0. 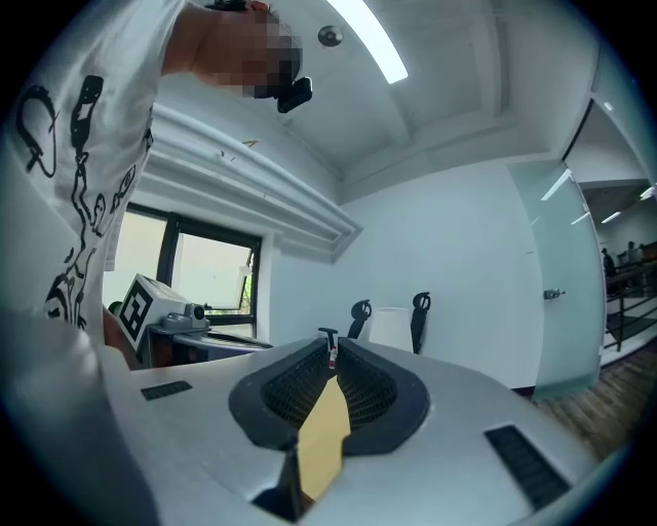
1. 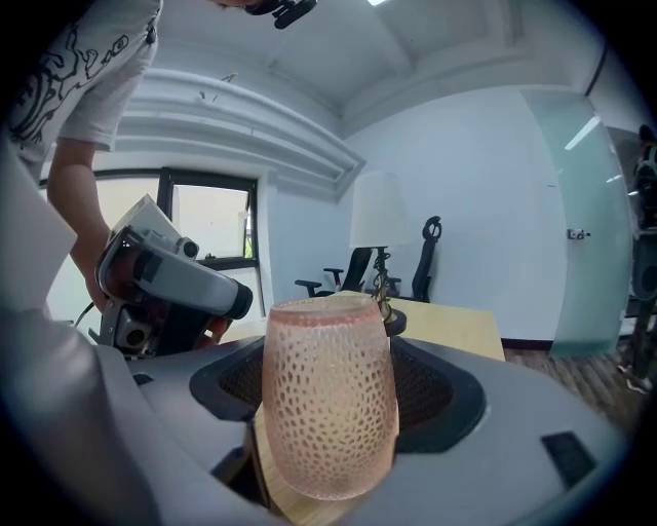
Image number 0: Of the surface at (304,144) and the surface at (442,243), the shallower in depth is the surface at (442,243).
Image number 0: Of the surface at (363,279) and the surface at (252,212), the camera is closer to the surface at (252,212).
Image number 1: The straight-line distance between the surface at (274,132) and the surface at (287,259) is 1.18 m.
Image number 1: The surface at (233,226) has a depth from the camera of 1.51 m.
